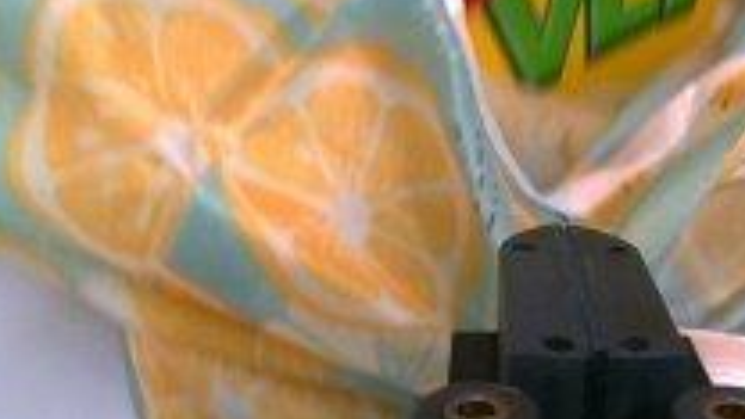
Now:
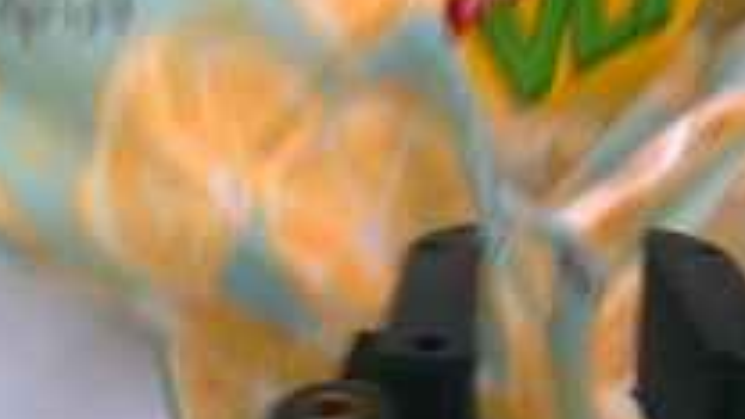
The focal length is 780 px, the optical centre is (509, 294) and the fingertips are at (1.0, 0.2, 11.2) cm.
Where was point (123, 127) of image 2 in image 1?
[63, 78]
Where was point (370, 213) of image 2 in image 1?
[344, 188]
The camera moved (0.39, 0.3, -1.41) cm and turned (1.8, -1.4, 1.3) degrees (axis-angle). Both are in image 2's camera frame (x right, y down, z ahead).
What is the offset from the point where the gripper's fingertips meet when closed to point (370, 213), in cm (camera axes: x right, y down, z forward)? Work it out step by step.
Match in image 1: (344, 188)
Lens distortion: small
Without the rotation = (344, 188) rotated by (-1.8, 1.4, -1.3) degrees = (362, 217)
Shift in x = 362 - 370 = -8 px, too small to triangulate
Depth ≈ 11.5 cm
Right of the camera = (x - centre x) * depth / focal length = (370 - 509) * 11.5 / 780 = -2.0 cm
Down from the camera = (y - centre y) * depth / focal length = (213 - 294) * 11.5 / 780 = -1.2 cm
Offset = (right, down, depth) - fingertips = (-2.0, -1.2, 11.5) - (1.0, 0.2, 11.2) = (-3.0, -1.4, 0.3) cm
Between the fingers? maybe
